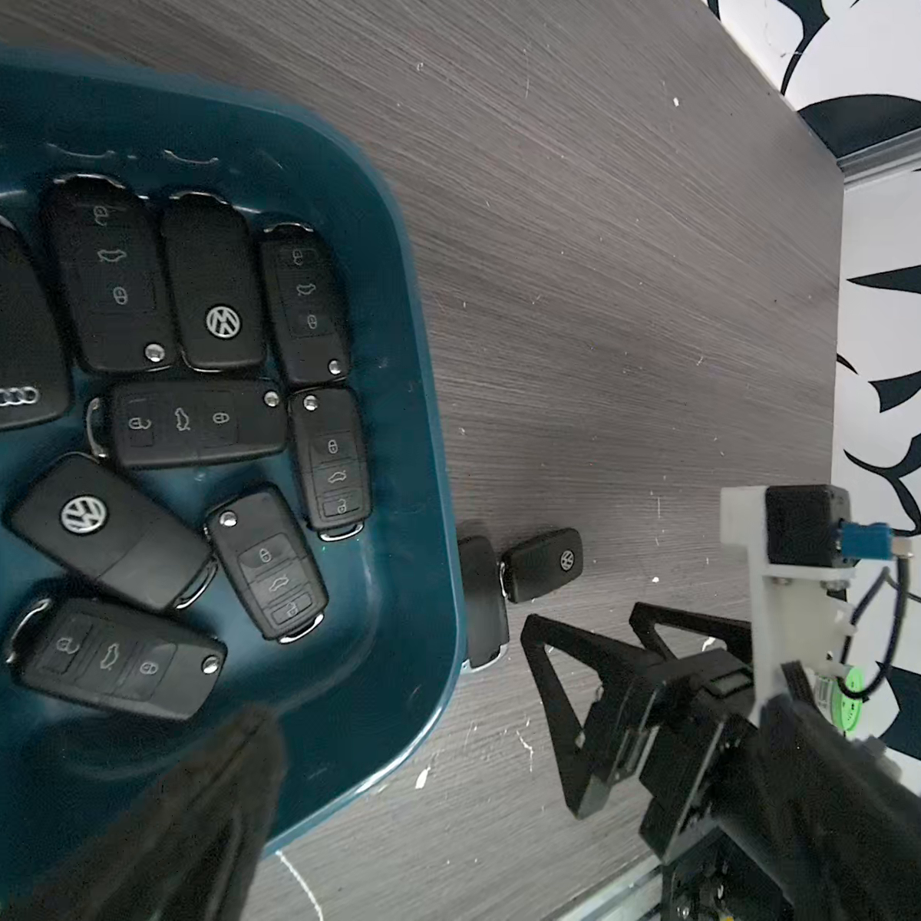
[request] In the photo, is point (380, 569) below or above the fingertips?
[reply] Point (380, 569) appears above the fingertips in the photo.
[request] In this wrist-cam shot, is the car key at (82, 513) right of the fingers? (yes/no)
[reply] No.
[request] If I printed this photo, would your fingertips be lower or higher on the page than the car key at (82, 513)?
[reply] The fingertips are lower in the photo.
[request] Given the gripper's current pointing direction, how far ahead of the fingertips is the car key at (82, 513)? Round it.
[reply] The car key at (82, 513) is 9 cm ahead.
